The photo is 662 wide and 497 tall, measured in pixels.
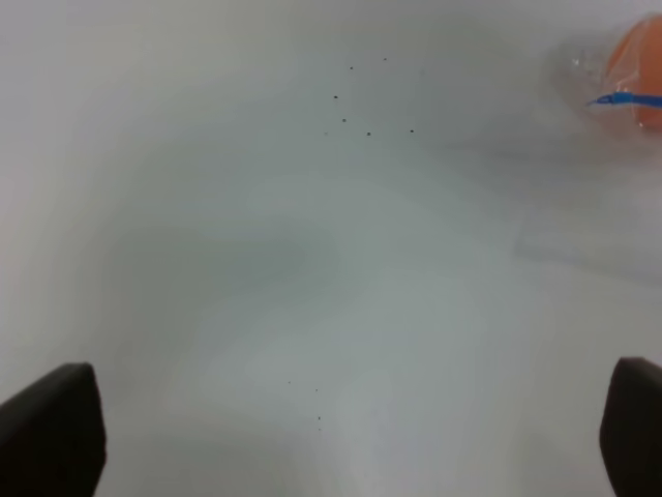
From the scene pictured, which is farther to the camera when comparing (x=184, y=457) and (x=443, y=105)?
(x=443, y=105)

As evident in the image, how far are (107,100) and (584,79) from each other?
0.392 metres

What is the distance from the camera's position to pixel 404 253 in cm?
44.1

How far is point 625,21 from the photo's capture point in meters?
0.560

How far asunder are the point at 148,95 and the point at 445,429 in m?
0.347

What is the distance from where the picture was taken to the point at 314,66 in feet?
1.737

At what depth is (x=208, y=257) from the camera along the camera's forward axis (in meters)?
0.447

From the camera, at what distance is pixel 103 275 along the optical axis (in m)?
0.440

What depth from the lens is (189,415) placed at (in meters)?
0.379

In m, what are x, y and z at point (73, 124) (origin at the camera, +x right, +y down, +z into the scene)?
(-0.203, -0.095, 0.504)

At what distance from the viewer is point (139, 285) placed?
0.435 meters

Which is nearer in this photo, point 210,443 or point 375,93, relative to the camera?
point 210,443

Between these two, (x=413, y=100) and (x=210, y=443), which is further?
(x=413, y=100)

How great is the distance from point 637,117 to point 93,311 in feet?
1.413

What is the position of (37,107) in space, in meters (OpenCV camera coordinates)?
(-0.236, -0.111, 0.513)

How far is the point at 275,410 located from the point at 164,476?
7.1cm

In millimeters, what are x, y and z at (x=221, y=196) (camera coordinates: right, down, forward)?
(-81, -36, 473)

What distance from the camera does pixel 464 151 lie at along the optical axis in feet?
1.607

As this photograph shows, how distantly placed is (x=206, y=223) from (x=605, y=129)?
318 mm

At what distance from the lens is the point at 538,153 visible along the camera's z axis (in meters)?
0.487

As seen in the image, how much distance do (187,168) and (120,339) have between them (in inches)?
5.63
